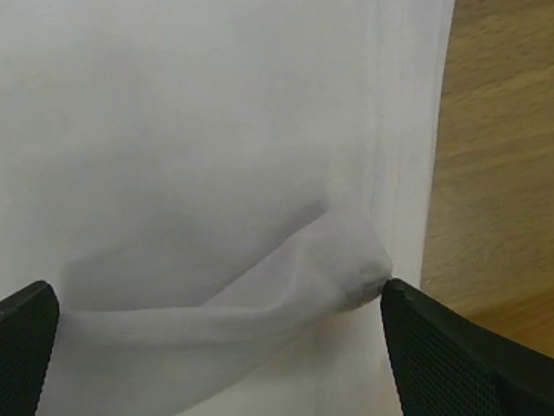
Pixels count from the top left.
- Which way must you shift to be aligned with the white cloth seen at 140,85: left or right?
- Left.
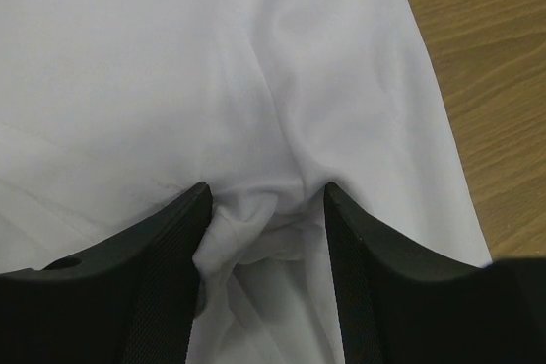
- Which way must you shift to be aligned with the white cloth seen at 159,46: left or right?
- Left.
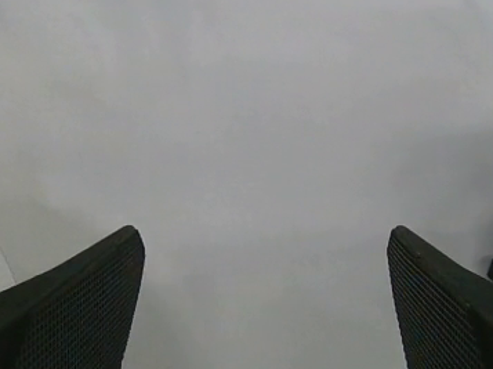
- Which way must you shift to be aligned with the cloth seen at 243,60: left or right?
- Left.
